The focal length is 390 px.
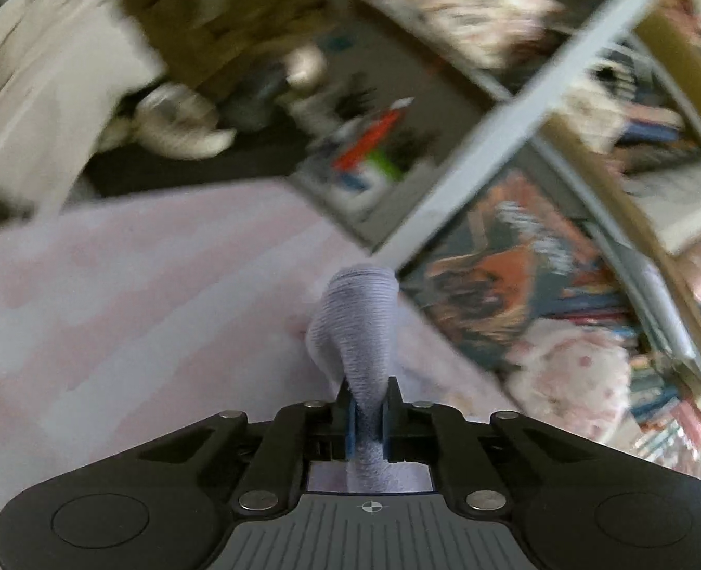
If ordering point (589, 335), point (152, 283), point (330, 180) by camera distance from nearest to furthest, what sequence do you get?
point (152, 283)
point (589, 335)
point (330, 180)

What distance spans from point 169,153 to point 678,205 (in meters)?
0.644

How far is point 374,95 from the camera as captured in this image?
714mm

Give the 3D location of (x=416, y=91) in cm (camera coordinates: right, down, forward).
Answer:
(12.8, -38.8, 70.2)

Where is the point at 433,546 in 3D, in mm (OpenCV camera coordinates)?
(12, 39, 47)

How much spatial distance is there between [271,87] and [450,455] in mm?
418

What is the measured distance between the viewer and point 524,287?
0.470m

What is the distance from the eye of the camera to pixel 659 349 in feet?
1.656

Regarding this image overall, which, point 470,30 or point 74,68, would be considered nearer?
point 74,68

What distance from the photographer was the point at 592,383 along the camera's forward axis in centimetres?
44.8

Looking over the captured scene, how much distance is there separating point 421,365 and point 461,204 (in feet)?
0.744

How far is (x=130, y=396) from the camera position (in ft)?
0.513

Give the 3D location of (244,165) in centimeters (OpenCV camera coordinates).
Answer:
(-11.8, -13.1, 40.3)

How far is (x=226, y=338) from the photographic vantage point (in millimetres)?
233

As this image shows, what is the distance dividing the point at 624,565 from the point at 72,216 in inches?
11.30

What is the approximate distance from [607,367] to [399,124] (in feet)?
1.820

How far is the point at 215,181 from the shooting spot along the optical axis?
36.5 centimetres

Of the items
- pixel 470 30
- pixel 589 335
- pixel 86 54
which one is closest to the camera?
pixel 86 54

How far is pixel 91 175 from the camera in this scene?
24.9 centimetres

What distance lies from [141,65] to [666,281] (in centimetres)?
76.7

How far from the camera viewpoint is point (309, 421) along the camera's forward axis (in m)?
0.095

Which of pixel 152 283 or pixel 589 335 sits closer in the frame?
pixel 152 283

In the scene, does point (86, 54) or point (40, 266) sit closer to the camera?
point (40, 266)
